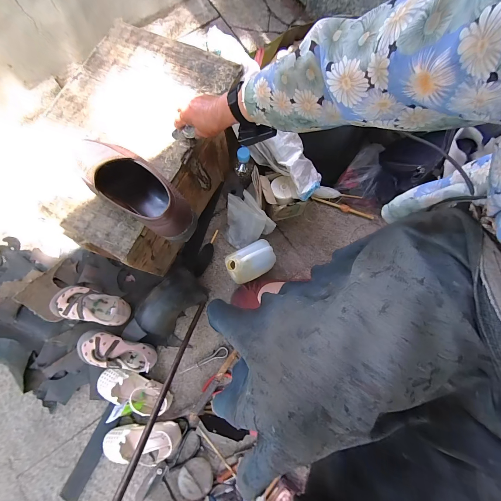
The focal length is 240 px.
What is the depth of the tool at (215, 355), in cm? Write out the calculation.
Opposite edges: (179, 372), (228, 354)
Real size across the view ≈ 14.0 cm
Size in pixels = √((228 − 179)² + (372 − 354)²) = 52 px
Depth = focal length × real size / size in pixels = 240 × 14.0 / 52 = 64.6 cm
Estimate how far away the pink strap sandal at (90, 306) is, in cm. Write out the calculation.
Opposite edges: (51, 299), (131, 312)
Real size across the view ≈ 20.7 cm
Size in pixels = √((131 − 51)² + (312 − 299)²) = 81 px
Depth = focal length × real size / size in pixels = 240 × 20.7 / 81 = 61.3 cm
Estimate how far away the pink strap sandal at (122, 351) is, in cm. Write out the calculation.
Opposite edges: (77, 342), (154, 365)
Real size across the view ≈ 20.1 cm
Size in pixels = √((154 − 77)² + (365 − 342)²) = 80 px
Depth = focal length × real size / size in pixels = 240 × 20.1 / 80 = 60.3 cm
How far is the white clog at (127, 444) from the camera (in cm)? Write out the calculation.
Opposite edges: (102, 445), (181, 440)
Real size across the view ≈ 19.0 cm
Size in pixels = √((181 − 102)² + (445 − 440)²) = 79 px
Depth = focal length × real size / size in pixels = 240 × 19.0 / 79 = 57.7 cm
